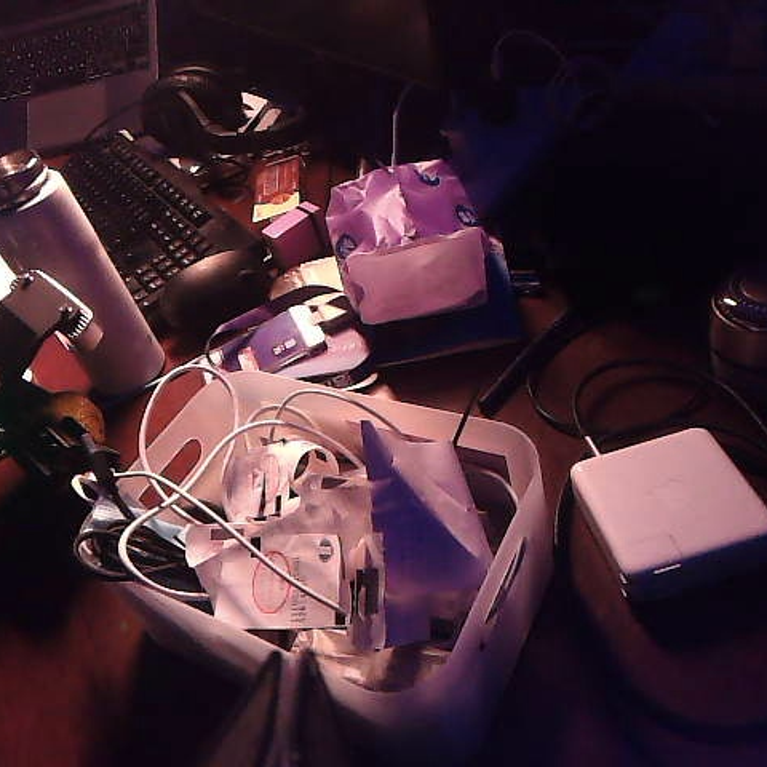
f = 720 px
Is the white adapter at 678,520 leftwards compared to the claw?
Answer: no
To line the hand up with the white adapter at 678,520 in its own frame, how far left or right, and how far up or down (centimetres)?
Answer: 16.6 cm to the right, then 17.1 cm down
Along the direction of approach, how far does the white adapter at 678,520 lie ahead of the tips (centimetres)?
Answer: 22.0 cm
